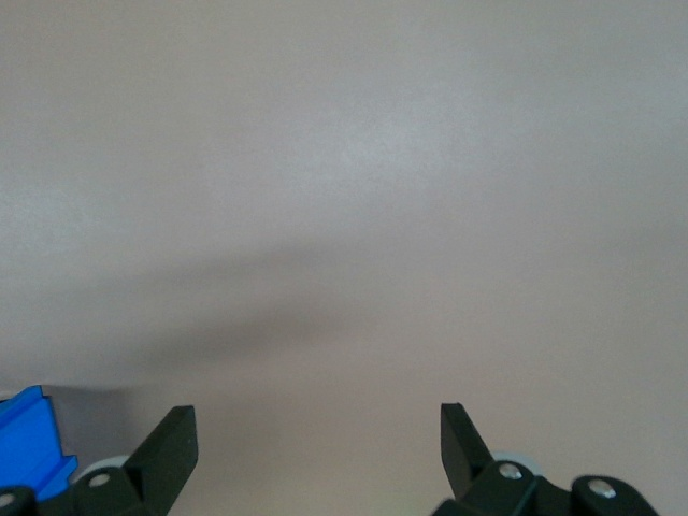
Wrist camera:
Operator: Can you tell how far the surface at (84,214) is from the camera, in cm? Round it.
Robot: About 57 cm.
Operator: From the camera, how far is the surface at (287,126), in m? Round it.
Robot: Close to 0.57 m.
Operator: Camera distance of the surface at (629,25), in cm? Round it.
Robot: Around 57 cm.
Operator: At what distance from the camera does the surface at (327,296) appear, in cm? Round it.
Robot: I'd estimate 61 cm.
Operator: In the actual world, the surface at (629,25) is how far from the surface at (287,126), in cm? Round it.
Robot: ~50 cm
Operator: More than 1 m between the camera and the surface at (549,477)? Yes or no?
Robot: No.
